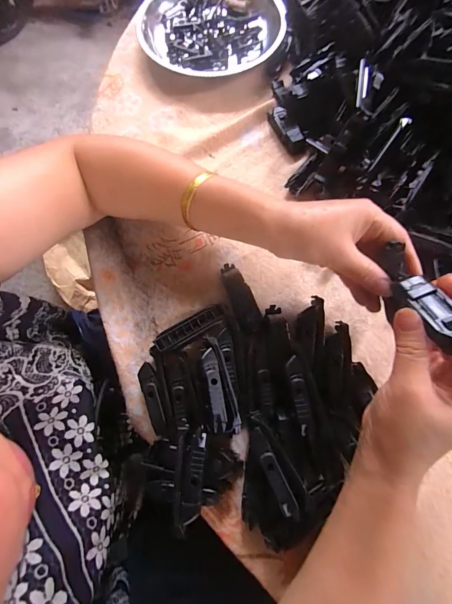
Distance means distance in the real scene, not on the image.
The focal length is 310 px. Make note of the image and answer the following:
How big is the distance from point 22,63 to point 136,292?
1.708 meters

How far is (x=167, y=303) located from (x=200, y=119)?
23.2 centimetres

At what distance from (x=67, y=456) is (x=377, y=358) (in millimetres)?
297

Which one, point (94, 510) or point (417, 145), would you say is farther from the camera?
point (417, 145)

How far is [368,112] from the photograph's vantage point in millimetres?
303

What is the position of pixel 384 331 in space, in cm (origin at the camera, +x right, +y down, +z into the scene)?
(15.6, 2.8, 32.0)

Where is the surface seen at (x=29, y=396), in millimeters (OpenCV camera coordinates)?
(-155, 74, 238)

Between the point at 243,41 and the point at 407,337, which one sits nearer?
the point at 407,337

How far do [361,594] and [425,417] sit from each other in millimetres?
133

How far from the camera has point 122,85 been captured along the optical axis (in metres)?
0.379

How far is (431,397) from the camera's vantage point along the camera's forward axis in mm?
202

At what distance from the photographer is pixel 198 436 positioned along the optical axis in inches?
9.98

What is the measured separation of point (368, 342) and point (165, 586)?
349 millimetres

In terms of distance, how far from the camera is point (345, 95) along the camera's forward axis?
0.333 m

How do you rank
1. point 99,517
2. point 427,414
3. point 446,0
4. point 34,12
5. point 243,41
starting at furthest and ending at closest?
point 34,12 > point 243,41 > point 446,0 > point 99,517 > point 427,414

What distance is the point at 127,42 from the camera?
0.402 metres

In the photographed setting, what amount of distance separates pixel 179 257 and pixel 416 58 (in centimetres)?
29.5

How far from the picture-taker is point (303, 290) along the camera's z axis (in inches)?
12.81

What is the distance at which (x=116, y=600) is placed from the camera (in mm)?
248

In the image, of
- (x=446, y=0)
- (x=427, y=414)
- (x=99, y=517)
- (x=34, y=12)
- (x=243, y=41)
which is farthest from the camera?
(x=34, y=12)

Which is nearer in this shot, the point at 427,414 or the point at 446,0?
the point at 427,414

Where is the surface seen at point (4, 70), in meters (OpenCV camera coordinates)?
(-1.020, -1.066, 1.326)

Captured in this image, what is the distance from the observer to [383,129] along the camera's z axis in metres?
0.307
